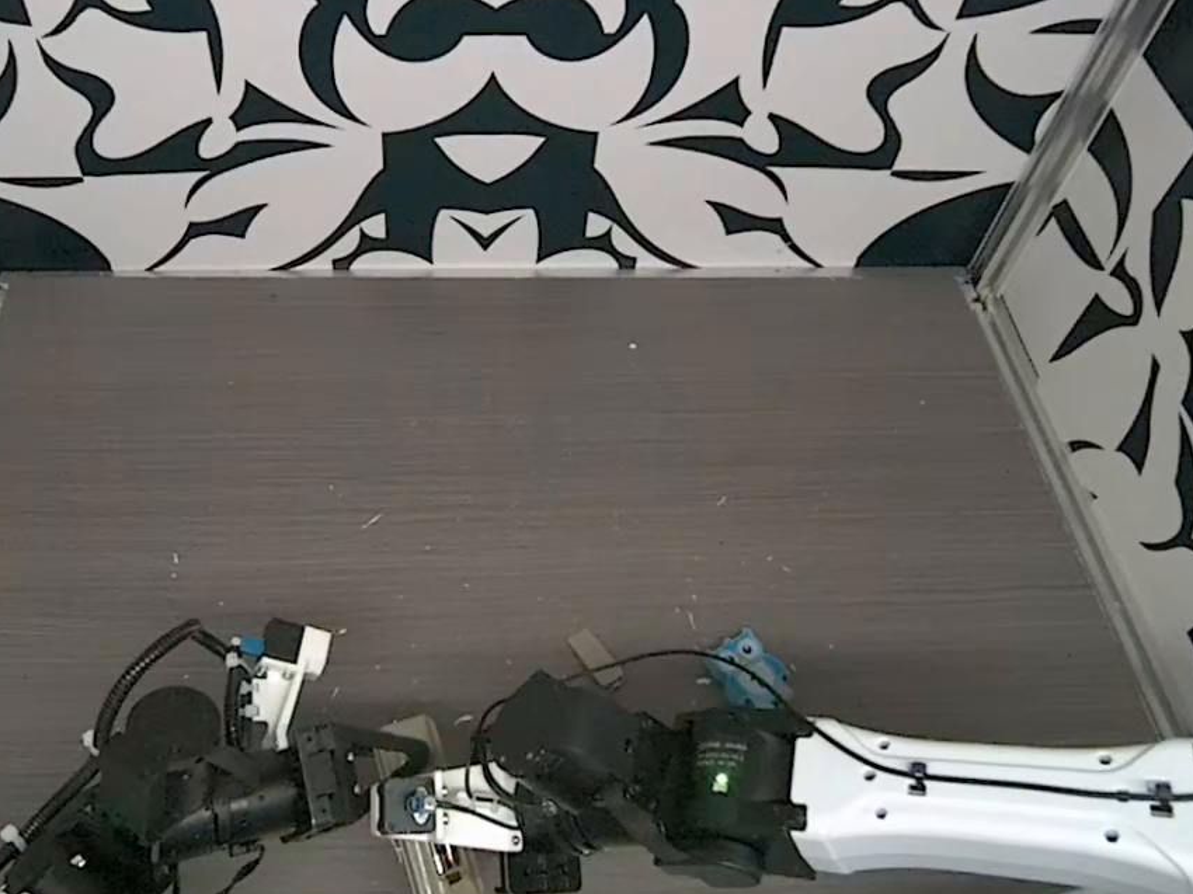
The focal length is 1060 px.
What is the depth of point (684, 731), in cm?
59.8
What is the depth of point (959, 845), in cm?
49.1
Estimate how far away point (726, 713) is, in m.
0.571
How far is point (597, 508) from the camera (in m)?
1.035
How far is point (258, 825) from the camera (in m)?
0.693
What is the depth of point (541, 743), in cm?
56.0
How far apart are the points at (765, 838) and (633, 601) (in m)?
0.442
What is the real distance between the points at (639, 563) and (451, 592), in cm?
18.1
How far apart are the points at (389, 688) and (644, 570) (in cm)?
26.0
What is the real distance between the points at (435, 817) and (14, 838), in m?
0.261
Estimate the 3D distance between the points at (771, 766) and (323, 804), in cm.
29.1
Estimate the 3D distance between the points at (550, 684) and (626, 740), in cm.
5.0
